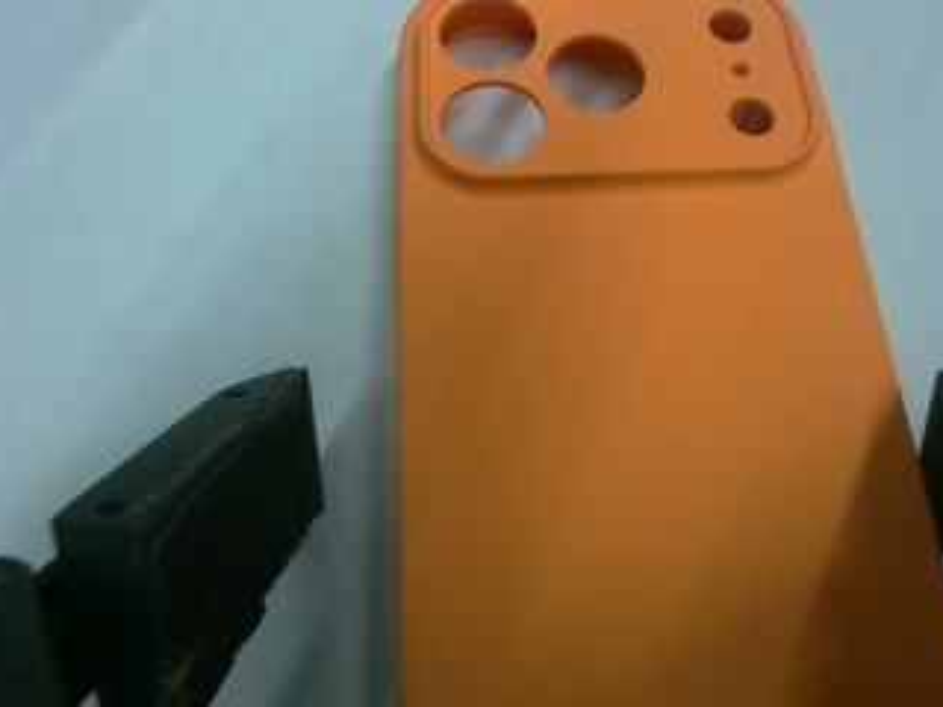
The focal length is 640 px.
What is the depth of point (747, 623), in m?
0.07
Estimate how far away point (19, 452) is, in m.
0.10
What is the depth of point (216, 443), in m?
0.07
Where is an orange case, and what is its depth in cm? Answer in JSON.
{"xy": [670, 552], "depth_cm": 7.6}
